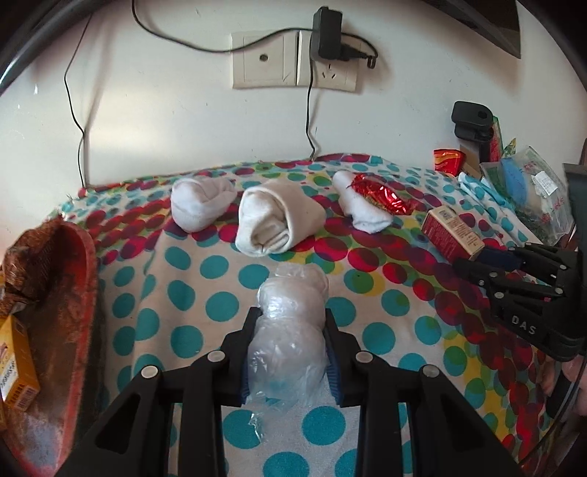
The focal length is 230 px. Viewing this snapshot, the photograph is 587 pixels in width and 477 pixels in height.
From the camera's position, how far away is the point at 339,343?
8.4cm

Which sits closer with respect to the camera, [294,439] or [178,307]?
[294,439]

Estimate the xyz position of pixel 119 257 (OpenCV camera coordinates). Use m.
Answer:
(-0.173, 0.004, 0.181)

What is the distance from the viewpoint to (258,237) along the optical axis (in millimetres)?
159

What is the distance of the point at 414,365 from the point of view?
12.1cm

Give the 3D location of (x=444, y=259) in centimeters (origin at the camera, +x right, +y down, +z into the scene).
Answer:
(15.7, 0.6, 19.0)

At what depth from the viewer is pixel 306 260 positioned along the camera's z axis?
0.608 ft

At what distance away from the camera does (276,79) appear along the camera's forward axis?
0.745 feet

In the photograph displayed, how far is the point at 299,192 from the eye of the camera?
17.8 centimetres

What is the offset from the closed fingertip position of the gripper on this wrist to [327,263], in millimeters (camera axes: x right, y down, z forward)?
(31, -26, 53)

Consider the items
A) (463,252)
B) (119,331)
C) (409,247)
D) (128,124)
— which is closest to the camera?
(119,331)

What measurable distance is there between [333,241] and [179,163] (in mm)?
261

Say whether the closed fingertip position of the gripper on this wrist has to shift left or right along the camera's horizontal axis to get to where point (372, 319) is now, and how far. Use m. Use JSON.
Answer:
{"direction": "right", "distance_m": 0.059}

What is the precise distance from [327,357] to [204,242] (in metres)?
0.156

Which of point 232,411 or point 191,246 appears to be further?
point 191,246

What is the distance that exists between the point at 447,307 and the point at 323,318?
0.128 metres

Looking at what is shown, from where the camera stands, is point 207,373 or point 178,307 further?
point 178,307

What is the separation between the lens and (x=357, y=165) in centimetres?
32.2

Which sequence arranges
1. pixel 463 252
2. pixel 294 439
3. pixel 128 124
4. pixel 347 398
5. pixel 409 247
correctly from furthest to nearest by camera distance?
1. pixel 128 124
2. pixel 409 247
3. pixel 463 252
4. pixel 294 439
5. pixel 347 398

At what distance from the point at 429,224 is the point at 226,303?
195 mm

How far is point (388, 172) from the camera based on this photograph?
315 mm

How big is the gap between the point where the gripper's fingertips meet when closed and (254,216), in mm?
69

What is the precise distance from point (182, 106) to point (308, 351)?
32.3 cm

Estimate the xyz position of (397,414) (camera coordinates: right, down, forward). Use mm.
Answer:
(30, 46, 46)

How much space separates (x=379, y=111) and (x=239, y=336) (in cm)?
35.7

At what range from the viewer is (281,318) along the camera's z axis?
9.1cm

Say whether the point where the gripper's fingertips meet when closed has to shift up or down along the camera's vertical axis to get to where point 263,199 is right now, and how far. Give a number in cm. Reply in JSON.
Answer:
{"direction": "up", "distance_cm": 7.3}
